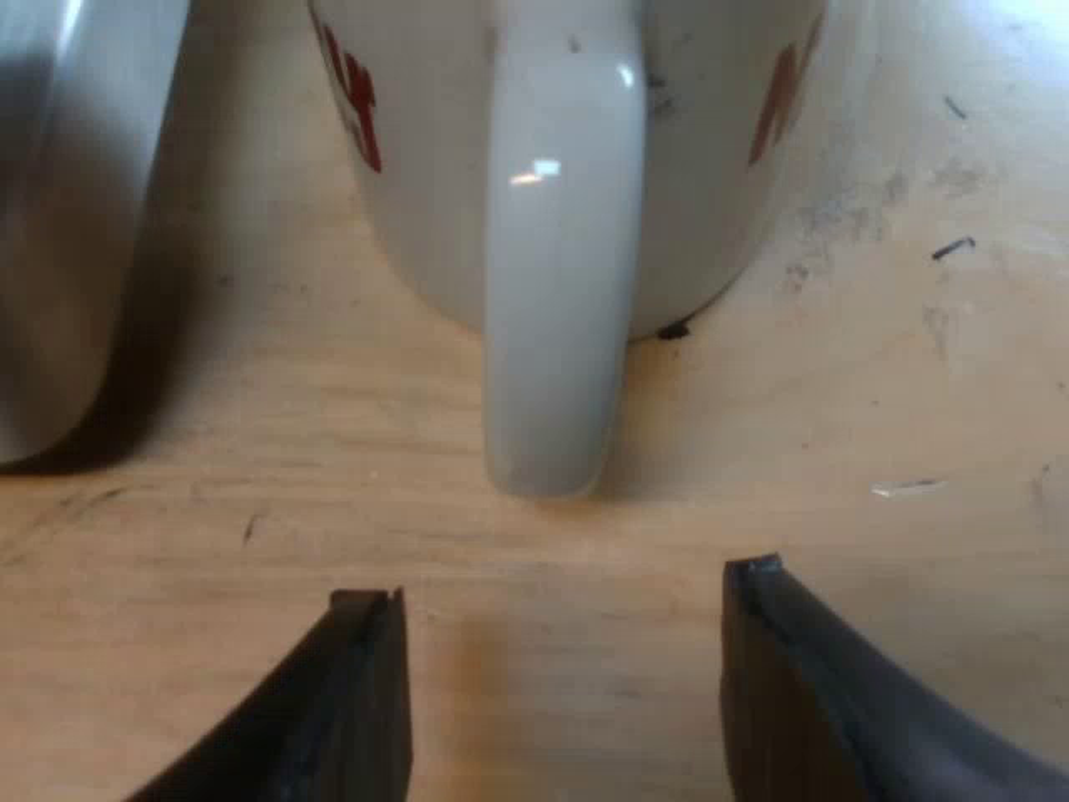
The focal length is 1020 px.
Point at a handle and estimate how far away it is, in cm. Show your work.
Position in the image: (560, 251)
Opposite edges: (487, 245), (637, 250)
Size in pixels = sqrt((637 - 487)^2 + (250 - 245)^2) = 150 px
Real size ≈ 1.7 cm
Distance from the camera = focal length * real size / size in pixels = 1020 * 1.7 / 150 = 11.6 cm
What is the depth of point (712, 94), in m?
0.14
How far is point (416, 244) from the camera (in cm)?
17.8
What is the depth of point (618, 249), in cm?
11.2
